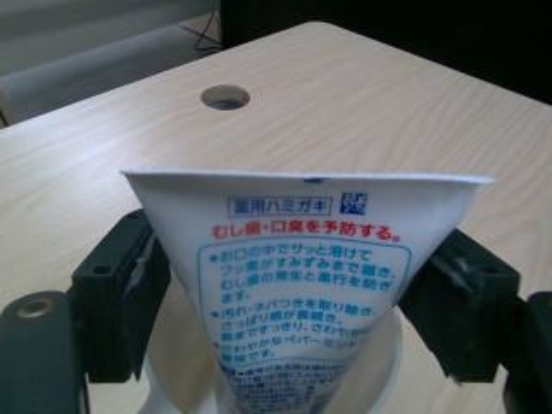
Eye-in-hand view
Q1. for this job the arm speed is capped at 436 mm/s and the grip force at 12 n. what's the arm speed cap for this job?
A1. the arm speed is capped at 436 mm/s.

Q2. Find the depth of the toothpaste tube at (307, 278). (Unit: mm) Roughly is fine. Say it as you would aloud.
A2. Sixty-six millimetres

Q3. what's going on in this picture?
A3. a white toothpaste tube with japanese text stands in a white cup on a table, between two dark gripper jaws.

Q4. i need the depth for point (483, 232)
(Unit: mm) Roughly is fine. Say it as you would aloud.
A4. Two hundred seventy-four millimetres

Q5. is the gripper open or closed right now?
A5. it's open, with its two dark jaws spread apart on either side of the tube.

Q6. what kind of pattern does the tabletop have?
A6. light wood grain

